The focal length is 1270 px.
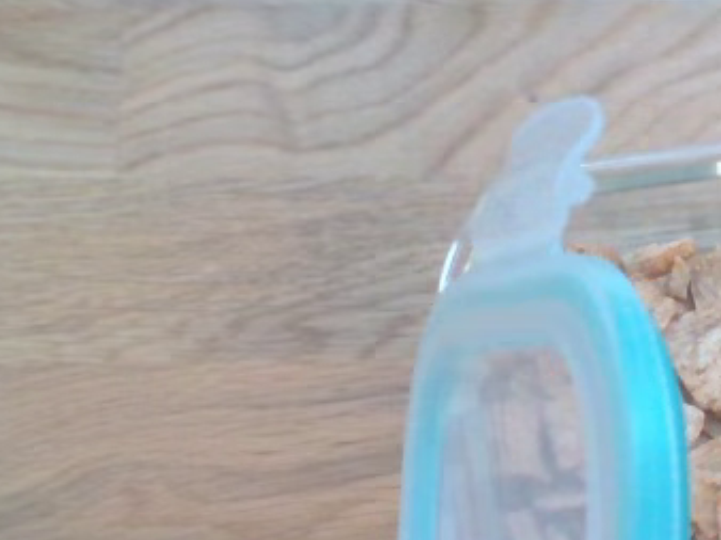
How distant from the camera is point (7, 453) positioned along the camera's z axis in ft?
1.123

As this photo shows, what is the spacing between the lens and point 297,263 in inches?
13.77

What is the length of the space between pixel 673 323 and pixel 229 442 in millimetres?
120

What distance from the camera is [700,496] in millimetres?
308

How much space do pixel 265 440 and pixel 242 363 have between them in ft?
0.070

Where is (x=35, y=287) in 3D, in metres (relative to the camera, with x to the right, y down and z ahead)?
(-0.088, 0.004, 0.350)

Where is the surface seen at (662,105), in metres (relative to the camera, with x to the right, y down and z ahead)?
(0.085, -0.046, 0.355)

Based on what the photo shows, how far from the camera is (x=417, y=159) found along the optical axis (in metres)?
0.354

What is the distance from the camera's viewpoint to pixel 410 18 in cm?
36.1

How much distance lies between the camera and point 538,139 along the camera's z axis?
1.144ft

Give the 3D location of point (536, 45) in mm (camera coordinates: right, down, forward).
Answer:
(50, -64, 359)

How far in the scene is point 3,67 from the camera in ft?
1.184

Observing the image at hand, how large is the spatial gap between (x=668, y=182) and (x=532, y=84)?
47 mm

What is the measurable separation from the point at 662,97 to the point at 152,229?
5.78 inches

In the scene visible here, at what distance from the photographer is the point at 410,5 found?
362mm

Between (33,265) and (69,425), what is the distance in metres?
0.045

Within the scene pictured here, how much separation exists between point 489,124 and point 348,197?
0.146 ft

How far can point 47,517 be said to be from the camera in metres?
0.339
